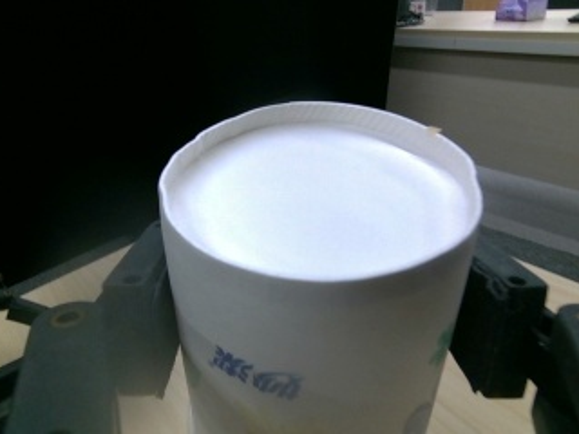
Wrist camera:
(1) How far back from the lens is the surface at 355,82? Use cm. Digits only.
Solution: 124
(2) From the camera, how far is the surface at 574,85? Use cm. Digits only.
Solution: 134
(3) Determine the distance from the surface at 382,205 to the surface at 355,82. Use cm. Digits only.
Solution: 126
(4) If I drew a straight line from the surface at 379,310 to the surface at 208,24, how long would it be? Use cm. Digits only.
Solution: 87
(5) What's the camera depth reading for the surface at 379,310? Use cm. Digits only.
Solution: 6
